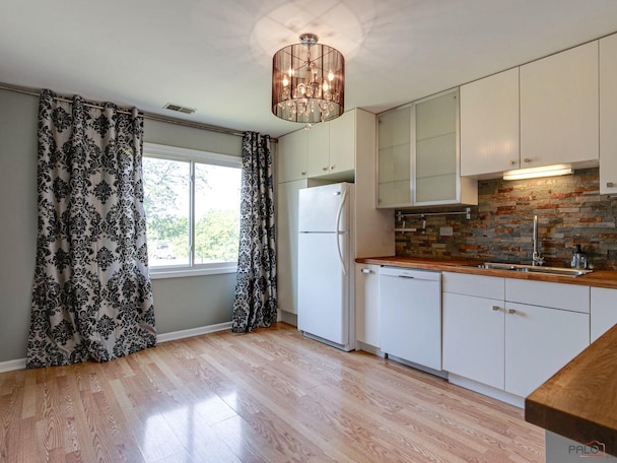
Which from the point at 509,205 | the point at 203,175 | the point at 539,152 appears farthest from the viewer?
the point at 203,175

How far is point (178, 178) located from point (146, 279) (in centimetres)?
114

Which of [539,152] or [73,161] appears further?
[73,161]

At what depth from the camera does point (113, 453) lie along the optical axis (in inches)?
73.4

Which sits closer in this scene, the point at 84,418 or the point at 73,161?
the point at 84,418

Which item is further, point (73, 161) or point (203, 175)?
point (203, 175)

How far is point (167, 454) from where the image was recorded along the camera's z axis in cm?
185

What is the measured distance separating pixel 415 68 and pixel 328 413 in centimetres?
249

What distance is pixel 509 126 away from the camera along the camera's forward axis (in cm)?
259

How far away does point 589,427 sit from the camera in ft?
1.82

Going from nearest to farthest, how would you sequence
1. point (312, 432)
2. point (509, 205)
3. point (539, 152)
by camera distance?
1. point (312, 432)
2. point (539, 152)
3. point (509, 205)

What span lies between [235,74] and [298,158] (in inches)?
61.4

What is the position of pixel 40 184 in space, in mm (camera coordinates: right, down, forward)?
(-2278, -401, 3007)

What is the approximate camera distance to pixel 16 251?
2991 mm

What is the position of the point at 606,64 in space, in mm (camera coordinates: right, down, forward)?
(1820, -1020, 2157)

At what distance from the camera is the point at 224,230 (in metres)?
4.22

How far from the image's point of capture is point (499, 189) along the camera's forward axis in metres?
2.97

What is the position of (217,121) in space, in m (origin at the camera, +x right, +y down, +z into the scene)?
(-1.00, -1.21, 3.89)

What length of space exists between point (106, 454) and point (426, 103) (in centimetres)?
341

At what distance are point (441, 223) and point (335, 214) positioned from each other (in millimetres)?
1026

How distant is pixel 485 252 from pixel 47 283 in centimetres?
378

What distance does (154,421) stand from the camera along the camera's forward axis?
2167mm

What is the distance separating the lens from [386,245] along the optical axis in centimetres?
372
